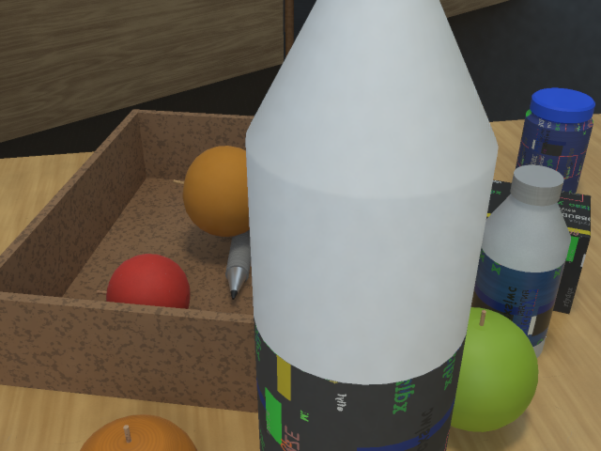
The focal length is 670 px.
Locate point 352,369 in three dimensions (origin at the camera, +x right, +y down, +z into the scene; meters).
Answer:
(0.018, 0.051, 0.238)

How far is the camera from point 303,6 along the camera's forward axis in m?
2.075

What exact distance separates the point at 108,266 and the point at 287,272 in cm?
37.0

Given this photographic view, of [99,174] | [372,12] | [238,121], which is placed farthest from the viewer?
[238,121]

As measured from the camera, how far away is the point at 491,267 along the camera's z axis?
17.31 inches

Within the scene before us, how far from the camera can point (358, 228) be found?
20.7 centimetres

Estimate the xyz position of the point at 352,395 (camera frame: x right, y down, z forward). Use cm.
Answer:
(1.9, 6.2, 24.5)

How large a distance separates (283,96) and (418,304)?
82mm

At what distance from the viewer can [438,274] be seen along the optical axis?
8.73 inches

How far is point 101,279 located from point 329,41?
39.8cm

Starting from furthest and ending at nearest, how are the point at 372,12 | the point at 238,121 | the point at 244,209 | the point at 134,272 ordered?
the point at 238,121 > the point at 244,209 > the point at 134,272 > the point at 372,12

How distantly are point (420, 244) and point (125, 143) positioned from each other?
474 millimetres

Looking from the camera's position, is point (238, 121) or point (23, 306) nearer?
point (23, 306)

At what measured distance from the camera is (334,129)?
0.660 feet

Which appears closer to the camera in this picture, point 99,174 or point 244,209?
point 244,209

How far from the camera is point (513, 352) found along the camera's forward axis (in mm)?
386

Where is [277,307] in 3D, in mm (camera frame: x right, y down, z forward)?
(-8, 30, 241)

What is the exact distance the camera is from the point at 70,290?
1.753 feet

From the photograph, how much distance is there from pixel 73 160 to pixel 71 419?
38.0 cm

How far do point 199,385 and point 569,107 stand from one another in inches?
16.30

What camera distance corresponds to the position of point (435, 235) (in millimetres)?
212

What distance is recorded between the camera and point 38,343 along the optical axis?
426mm
